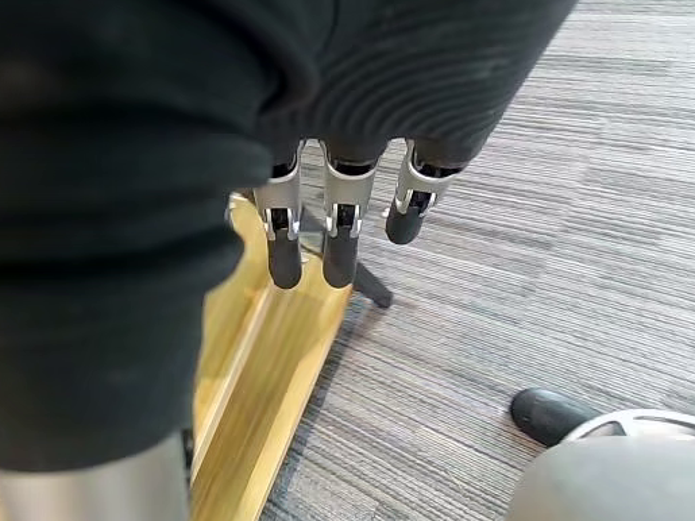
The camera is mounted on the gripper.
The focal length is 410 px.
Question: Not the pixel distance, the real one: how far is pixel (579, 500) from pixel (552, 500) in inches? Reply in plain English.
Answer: From pixel (579, 500) to pixel (552, 500) it is 0.4 inches.

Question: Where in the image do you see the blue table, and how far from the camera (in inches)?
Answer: This image doesn't seem to have a blue table in it.

